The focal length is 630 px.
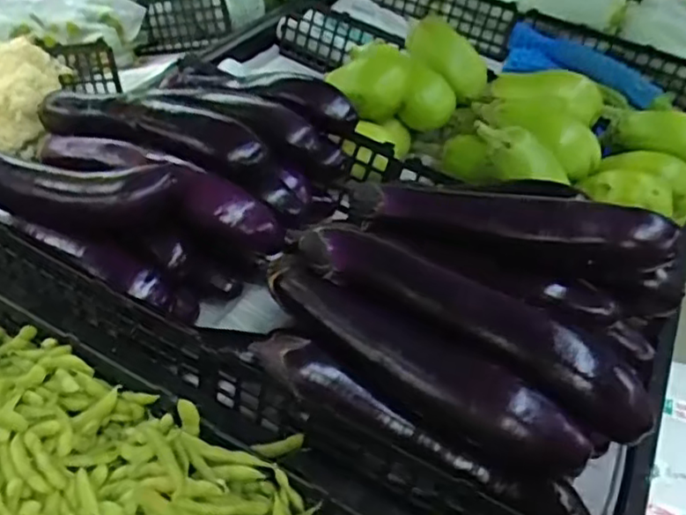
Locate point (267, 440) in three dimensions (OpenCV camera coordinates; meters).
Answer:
(-0.071, 0.171, 0.586)

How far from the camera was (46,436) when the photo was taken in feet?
1.582

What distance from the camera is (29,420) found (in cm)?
48.5

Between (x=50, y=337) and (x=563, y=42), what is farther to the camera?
(x=563, y=42)

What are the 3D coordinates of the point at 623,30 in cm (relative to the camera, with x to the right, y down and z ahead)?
(53.4, -43.3, 122.5)

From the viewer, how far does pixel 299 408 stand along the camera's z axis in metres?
0.541

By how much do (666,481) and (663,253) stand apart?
81.2 cm

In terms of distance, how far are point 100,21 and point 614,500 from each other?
121.5 cm

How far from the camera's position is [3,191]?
649mm

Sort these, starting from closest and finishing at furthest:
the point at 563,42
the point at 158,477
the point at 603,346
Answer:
the point at 158,477 < the point at 603,346 < the point at 563,42

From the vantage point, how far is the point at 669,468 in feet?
4.013

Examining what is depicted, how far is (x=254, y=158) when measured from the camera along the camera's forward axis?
67.2 cm

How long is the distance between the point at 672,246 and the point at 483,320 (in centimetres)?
19.8

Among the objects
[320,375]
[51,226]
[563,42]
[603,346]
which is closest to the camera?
[320,375]

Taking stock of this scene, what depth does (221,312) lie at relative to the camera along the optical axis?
2.385ft

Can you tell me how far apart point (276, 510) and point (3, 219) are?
428mm

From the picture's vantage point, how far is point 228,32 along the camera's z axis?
49.30 inches

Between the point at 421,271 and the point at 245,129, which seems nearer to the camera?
the point at 421,271

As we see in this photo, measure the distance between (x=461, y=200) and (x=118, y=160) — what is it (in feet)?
1.235

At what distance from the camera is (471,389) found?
18.96 inches

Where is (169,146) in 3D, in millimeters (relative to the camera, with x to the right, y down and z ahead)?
(-196, -125, 700)

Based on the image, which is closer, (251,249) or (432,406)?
(432,406)

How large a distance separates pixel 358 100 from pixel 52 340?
1.799 ft
